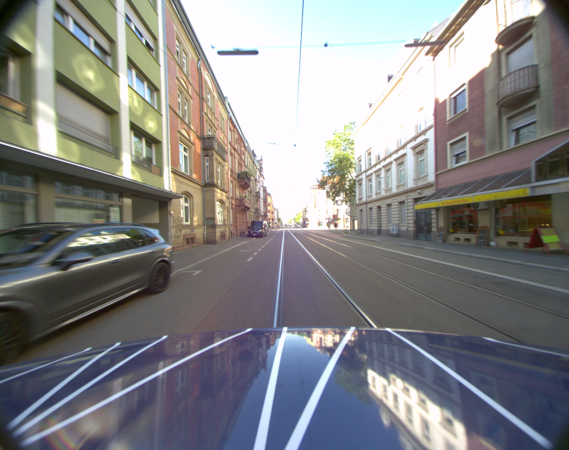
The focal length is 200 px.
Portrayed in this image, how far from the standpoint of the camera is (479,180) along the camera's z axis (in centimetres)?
1125

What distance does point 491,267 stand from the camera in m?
7.06

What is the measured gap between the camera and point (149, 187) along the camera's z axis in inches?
398

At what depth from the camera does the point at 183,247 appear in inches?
525

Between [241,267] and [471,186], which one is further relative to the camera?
[471,186]

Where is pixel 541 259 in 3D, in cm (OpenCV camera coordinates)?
(981, 123, 766)

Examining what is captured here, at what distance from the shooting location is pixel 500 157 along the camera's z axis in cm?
1014

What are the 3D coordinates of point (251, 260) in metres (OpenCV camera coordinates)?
(-1.65, 1.63, 9.74)

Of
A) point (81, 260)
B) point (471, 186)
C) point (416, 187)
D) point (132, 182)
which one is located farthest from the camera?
point (416, 187)

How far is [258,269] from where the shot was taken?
25.6 feet

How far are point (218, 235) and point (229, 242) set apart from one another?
8.58ft

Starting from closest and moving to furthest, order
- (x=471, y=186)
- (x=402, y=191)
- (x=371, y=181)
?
1. (x=471, y=186)
2. (x=402, y=191)
3. (x=371, y=181)

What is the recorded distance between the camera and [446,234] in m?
13.9

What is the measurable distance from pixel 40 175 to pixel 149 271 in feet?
15.5

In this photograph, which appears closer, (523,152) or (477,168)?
(523,152)

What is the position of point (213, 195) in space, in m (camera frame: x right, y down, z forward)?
(-6.15, -2.66, 17.00)

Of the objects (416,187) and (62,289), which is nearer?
(62,289)

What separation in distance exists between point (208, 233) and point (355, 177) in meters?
23.0

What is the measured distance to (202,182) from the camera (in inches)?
662

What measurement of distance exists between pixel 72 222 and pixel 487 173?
18953 mm

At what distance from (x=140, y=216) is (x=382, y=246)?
15.6m

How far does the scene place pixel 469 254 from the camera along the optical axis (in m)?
9.42

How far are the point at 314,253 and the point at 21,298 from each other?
10180 millimetres
